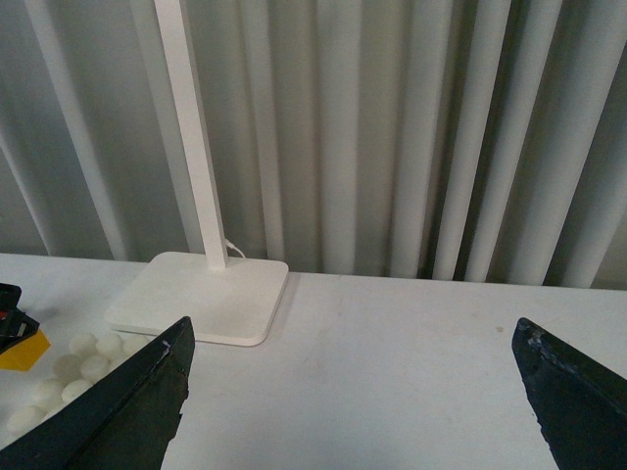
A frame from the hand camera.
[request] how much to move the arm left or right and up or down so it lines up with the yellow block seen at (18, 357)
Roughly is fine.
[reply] left by 0.30 metres and down by 0.22 metres
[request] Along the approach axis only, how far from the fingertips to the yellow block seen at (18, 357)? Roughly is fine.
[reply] ~0.19 metres
